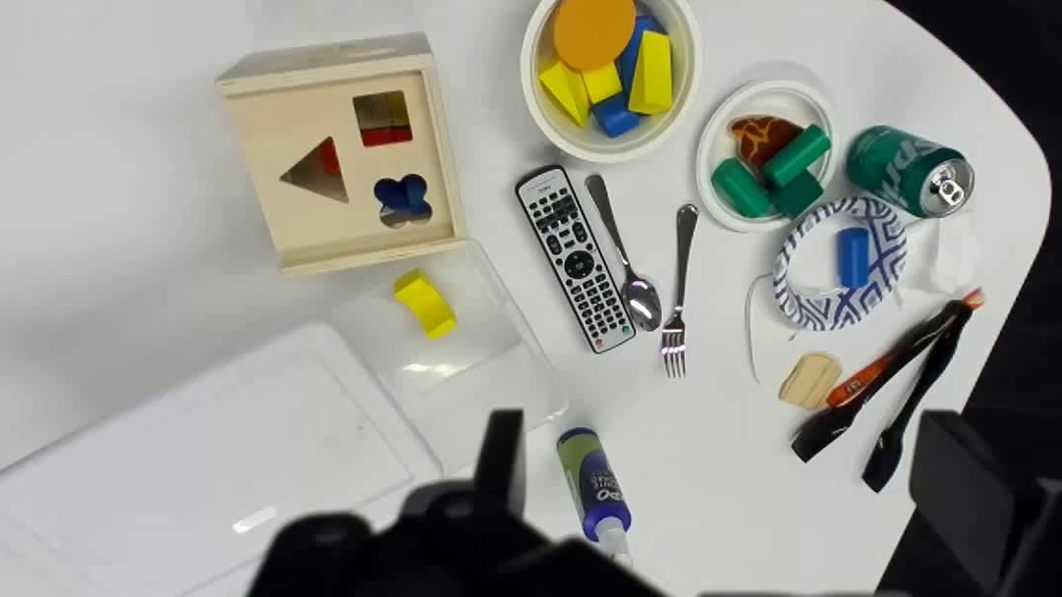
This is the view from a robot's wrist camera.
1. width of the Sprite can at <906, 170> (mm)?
65mm
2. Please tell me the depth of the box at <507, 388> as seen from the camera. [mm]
781mm
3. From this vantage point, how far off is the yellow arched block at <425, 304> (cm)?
68.2cm
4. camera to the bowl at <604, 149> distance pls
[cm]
62.5cm
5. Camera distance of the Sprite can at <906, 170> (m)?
0.658m
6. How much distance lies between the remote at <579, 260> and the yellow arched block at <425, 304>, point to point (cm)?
15.4cm
